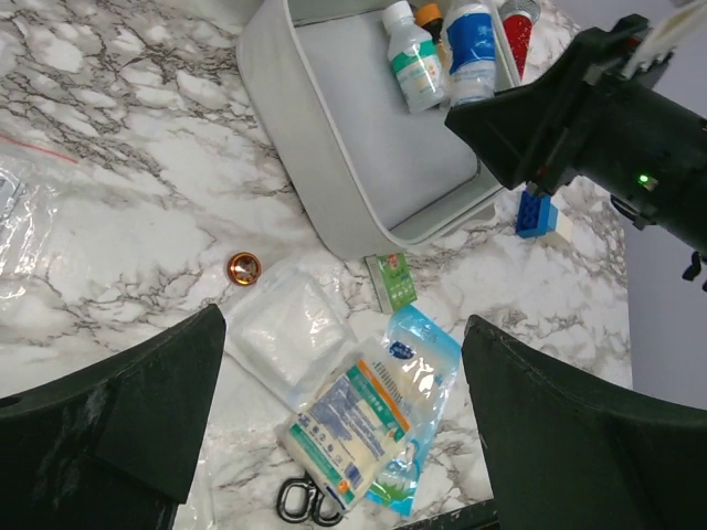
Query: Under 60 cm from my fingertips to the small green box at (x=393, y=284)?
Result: yes
